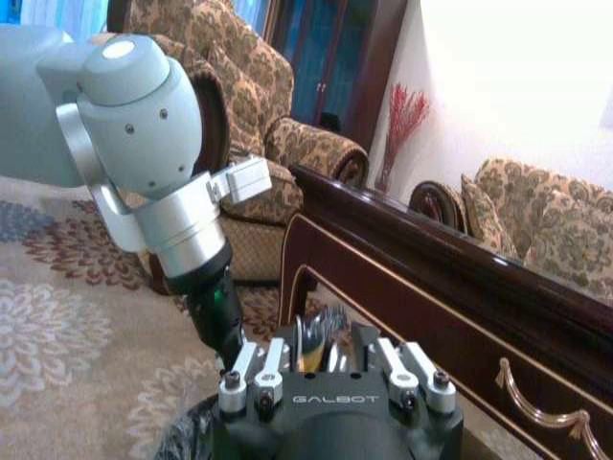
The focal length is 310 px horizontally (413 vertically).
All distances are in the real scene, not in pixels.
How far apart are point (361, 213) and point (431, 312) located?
0.231 m

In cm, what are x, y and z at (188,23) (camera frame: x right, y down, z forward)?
(-59.4, -77.8, 151.1)

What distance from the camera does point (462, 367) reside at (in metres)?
0.587

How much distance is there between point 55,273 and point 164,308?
0.354 m

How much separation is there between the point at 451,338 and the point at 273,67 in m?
1.700

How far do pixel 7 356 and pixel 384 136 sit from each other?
9.713 ft

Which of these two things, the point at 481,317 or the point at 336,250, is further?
the point at 336,250

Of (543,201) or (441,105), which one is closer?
(543,201)

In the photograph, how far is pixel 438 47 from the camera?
109.48 inches

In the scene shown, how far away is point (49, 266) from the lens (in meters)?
1.048

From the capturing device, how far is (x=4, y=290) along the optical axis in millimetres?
879

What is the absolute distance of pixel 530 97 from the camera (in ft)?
7.465

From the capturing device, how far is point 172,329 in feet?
3.325

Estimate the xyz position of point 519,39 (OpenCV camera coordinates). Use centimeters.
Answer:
(160.1, -111.7, 234.9)

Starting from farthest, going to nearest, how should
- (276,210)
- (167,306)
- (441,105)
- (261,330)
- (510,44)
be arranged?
(441,105) > (510,44) > (276,210) > (261,330) > (167,306)

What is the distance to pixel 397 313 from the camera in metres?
0.685

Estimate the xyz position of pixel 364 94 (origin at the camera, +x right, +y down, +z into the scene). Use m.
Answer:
(0.522, -1.005, 2.946)

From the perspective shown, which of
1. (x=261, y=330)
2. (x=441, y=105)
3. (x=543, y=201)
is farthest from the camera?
(x=441, y=105)

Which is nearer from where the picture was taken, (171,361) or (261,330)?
(171,361)

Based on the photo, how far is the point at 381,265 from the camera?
2.365 ft

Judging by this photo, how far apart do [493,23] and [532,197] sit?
1220 mm

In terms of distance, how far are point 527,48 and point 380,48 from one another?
46.01 inches

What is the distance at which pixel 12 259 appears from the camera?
101.1cm
